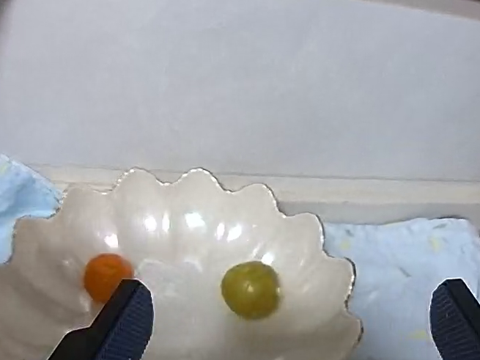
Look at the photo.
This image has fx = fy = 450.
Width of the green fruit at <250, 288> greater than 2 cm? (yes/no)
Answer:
Yes.
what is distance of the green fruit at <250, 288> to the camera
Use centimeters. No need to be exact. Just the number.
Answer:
34
